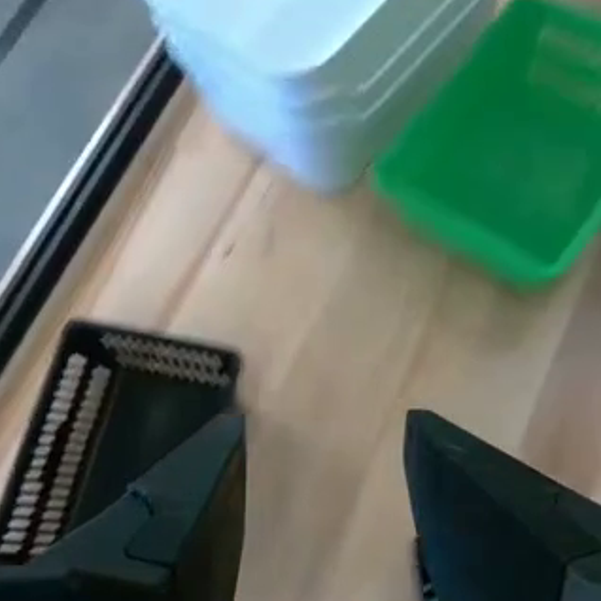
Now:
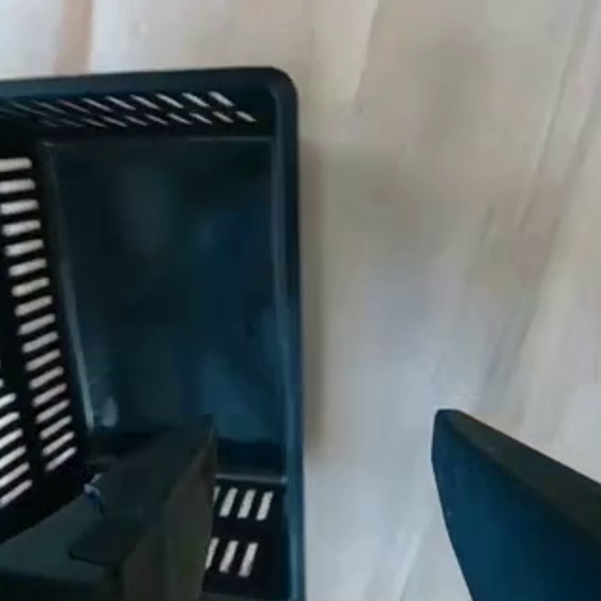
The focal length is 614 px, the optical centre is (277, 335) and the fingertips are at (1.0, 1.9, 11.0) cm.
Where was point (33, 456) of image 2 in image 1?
[28, 538]
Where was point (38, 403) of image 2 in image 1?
[48, 505]
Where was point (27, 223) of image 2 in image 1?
[93, 403]
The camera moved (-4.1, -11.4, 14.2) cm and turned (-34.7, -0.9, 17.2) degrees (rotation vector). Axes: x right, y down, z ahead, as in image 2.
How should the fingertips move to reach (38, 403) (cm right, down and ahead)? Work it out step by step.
Same point in image 1: (48, 505)
Lens distortion: small
Without the rotation = (48, 505) rotated by (34.7, 0.9, -17.2) degrees = (65, 187)
Disparity in y = 187 - 403 = -216 px
Pixels from centre = 187 - 335 = -148 px
Depth = (focal length × move down - pixels from centre × move ahead) / disparity = (614 × (-11.4) - (-148) × 14.2) / (-216) = (-6999.6 - (-2101.6)) / (-216) = -4898 / (-216) = 22.7 cm
Right of the camera = (x - centre x) × depth / focal length = (38 - 277) × 22.7 / 614 = -8.8 cm
Down from the camera = (y - centre y) × depth / focal length = (403 - 335) × 22.7 / 614 = 2.5 cm
Offset = (right, down, depth) - fingertips = (-8.8, 2.5, 22.7) - (1.0, 1.9, 11.0) = (-9.8, 0.6, 11.7) cm
Would the fingertips close on that exact spot? no
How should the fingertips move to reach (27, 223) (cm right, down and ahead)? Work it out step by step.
Same point in image 1: (93, 403)
Lens distortion: small
Without the rotation = (93, 403) rotated by (34.7, 0.9, -17.2) degrees = (57, 70)
Disparity in y = 70 - 223 = -153 px
Pixels from centre = 70 - 335 = -265 px
Depth = (focal length × move down - pixels from centre × move ahead) / disparity = (614 × (-11.4) - (-265) × 14.2) / (-153) = (-6999.6 - (-3763)) / (-153) = -3236.6 / (-153) = 21.2 cm
Right of the camera = (x - centre x) × depth / focal length = (27 - 277) × 21.2 / 614 = -8.6 cm
Down from the camera = (y - centre y) × depth / focal length = (223 - 335) × 21.2 / 614 = -3.9 cm
Offset = (right, down, depth) - fingertips = (-8.6, -3.9, 21.2) - (1.0, 1.9, 11.0) = (-9.6, -5.8, 10.2) cm
Would the fingertips close on that exact spot? no
